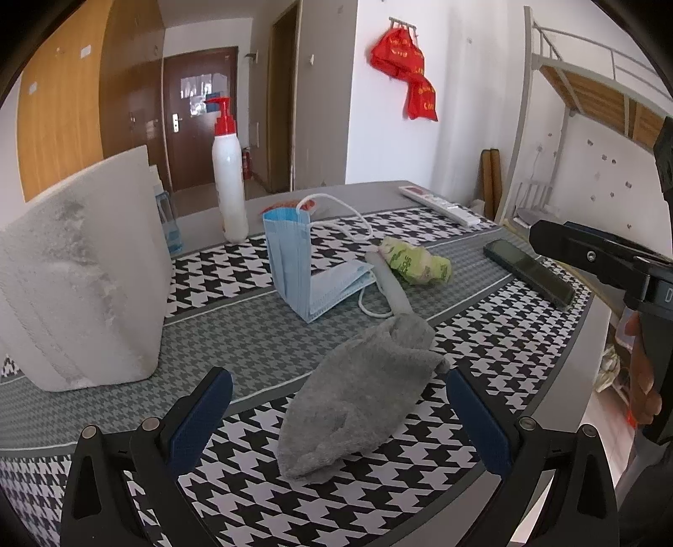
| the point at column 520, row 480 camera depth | 1.5 in. |
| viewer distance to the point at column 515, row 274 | 12.1 in. |
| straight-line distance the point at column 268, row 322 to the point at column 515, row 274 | 13.0 in. |
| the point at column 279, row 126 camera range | 87.8 in. |
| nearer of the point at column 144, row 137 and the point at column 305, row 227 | The point at column 305, row 227. |
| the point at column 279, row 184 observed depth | 104.2 in. |
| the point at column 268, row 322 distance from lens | 8.9 in. |
